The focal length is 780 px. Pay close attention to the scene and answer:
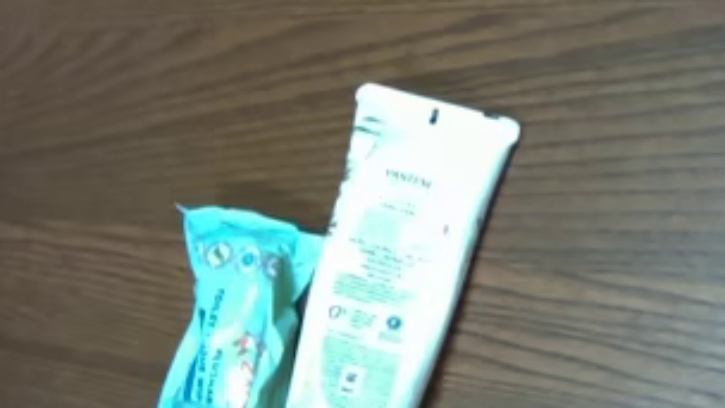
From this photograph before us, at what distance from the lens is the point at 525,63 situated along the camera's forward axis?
14.20 inches

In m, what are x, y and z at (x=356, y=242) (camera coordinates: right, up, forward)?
(-0.001, -0.017, 0.347)

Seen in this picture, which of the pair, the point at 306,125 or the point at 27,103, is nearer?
the point at 306,125

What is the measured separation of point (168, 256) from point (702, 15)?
1.003 ft

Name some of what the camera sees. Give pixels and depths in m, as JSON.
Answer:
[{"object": "teal packet", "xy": [234, 328], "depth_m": 0.376}, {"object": "tube", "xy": [382, 316], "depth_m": 0.339}]

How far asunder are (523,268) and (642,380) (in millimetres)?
73

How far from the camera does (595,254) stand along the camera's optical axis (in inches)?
12.71

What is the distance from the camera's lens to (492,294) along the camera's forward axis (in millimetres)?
345

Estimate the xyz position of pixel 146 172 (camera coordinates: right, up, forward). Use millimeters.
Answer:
(-119, 16, 478)

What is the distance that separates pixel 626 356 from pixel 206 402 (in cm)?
19.9

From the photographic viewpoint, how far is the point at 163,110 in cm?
48.0

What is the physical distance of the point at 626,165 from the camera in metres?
0.324

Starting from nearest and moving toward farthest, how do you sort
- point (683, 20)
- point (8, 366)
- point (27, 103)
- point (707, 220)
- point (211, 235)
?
point (707, 220)
point (683, 20)
point (211, 235)
point (8, 366)
point (27, 103)

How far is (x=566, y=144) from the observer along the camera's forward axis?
0.341 m

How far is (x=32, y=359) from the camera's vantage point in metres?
0.499

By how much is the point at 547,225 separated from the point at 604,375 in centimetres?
7.1

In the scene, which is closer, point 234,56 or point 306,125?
point 306,125

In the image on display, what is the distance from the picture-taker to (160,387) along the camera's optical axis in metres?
0.439
